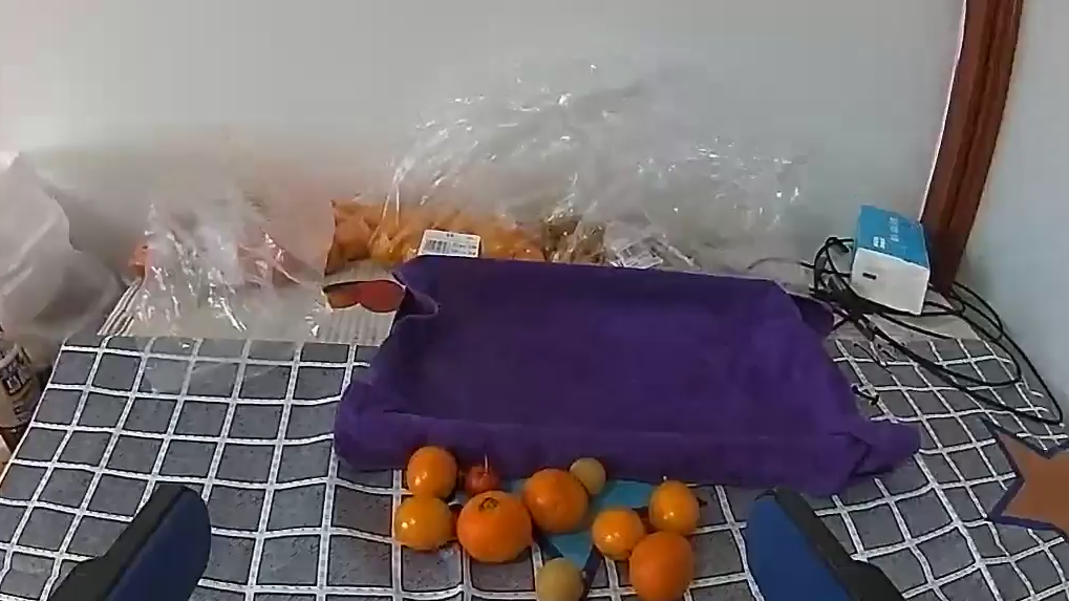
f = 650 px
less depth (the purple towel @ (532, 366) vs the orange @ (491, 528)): the orange
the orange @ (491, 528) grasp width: 0.041 m
